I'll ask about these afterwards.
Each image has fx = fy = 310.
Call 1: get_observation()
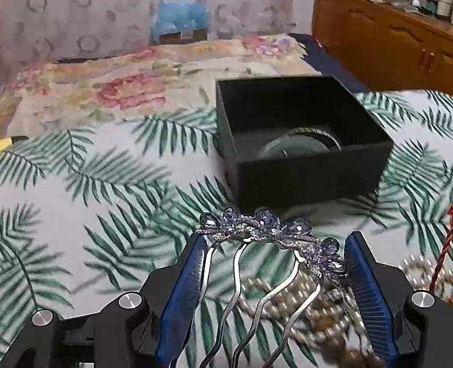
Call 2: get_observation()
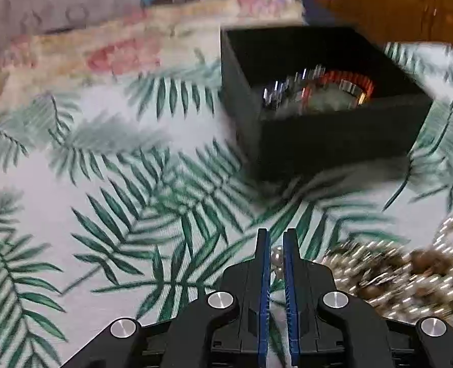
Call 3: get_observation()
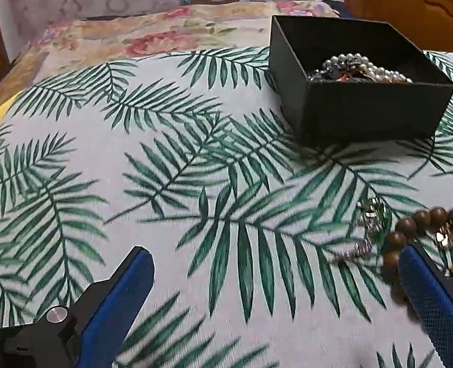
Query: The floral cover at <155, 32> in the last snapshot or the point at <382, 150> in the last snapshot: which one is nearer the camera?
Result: The point at <382, 150> in the last snapshot.
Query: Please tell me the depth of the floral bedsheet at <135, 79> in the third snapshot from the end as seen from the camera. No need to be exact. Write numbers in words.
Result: One hundred thirteen centimetres.
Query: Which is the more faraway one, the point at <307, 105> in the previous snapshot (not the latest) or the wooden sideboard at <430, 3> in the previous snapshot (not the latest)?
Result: The wooden sideboard at <430, 3> in the previous snapshot (not the latest).
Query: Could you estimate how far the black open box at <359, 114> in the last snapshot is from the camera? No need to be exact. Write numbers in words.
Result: Twenty centimetres.
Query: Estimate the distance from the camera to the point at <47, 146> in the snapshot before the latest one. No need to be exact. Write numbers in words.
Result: Twenty-four centimetres.
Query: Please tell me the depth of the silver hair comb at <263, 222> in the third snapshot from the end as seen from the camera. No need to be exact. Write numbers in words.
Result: Thirteen centimetres.
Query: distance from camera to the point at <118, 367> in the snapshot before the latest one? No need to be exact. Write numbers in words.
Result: Six centimetres.
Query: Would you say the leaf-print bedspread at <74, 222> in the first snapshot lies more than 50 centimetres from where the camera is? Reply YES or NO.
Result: NO.
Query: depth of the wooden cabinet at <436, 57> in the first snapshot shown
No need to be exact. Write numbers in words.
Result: One hundred thirteen centimetres.
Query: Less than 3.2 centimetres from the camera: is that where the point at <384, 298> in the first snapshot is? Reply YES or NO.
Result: NO.
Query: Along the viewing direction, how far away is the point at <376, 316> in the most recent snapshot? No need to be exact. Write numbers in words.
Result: Fourteen centimetres.
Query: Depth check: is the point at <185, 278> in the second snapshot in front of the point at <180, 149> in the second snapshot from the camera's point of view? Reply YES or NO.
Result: YES.
